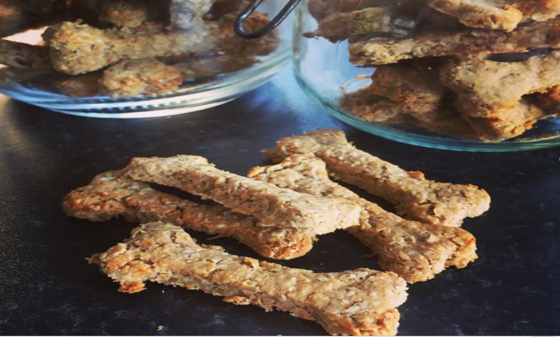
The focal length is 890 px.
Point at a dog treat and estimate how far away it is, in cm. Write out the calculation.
Position in the image: (257, 280)
Opposite edges: (93, 256), (398, 314)
Size in the image = √((398 - 93)² + (314 - 256)²) = 310 px
Physical size ≈ 8.0 cm
Distance = focal length · physical size / size in the image = 890 · 8.0 / 310 = 23.0 cm
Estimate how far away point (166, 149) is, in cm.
31.4
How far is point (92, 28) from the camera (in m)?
0.284
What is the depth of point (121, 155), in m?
0.309
